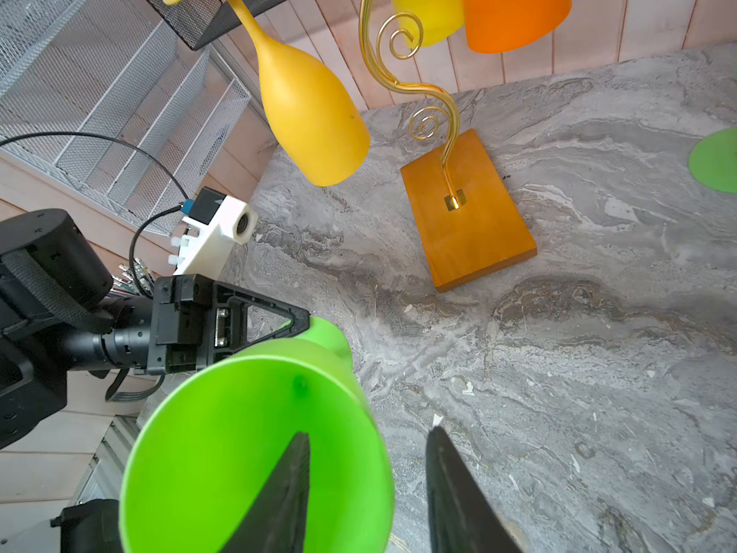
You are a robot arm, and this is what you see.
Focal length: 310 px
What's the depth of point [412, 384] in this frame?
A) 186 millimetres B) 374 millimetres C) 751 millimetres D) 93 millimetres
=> B
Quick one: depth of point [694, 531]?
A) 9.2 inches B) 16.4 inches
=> A
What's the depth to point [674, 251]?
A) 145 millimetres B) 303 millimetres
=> B
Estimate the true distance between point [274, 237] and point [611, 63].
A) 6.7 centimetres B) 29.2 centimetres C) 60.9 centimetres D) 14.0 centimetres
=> C
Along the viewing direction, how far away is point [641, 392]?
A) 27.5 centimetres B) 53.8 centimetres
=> A
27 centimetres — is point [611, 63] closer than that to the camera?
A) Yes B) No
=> B
